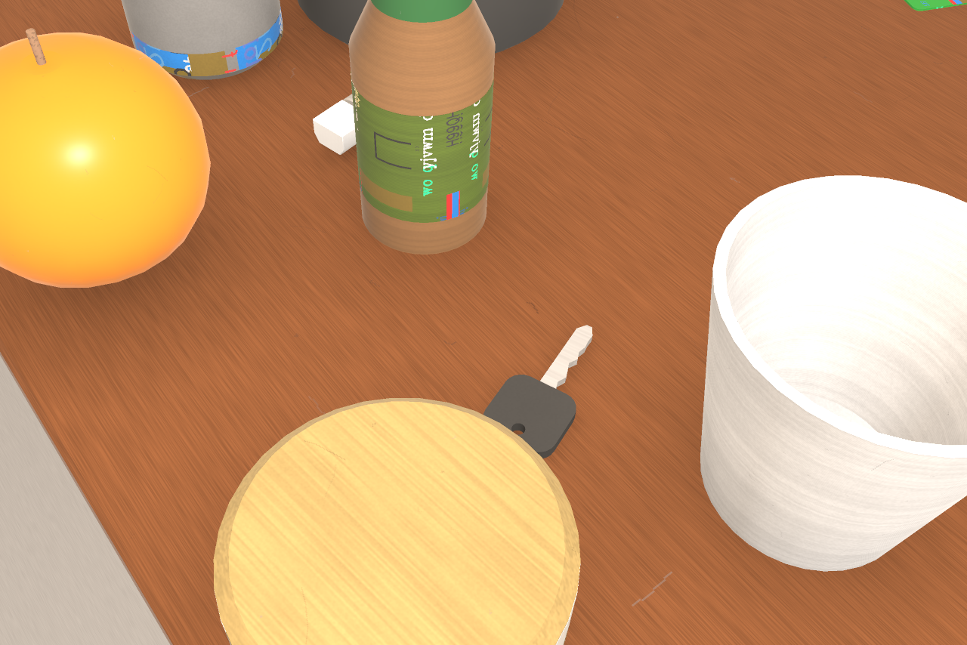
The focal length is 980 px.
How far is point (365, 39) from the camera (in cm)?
28.4
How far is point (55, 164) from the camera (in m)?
0.267
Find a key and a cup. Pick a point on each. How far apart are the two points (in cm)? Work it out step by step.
Key: pixel (541, 399), depth ≈ 29.2 cm
Cup: pixel (852, 347), depth ≈ 28.1 cm
Offset across the image ≈ 9.0 cm
Depth offset = 29.2 - 28.1 = 1.1 cm
Distance = √(offset across the image² + depth offset²) = √(9.0² + 1.1²) = 9.1 cm
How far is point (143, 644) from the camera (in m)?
0.934
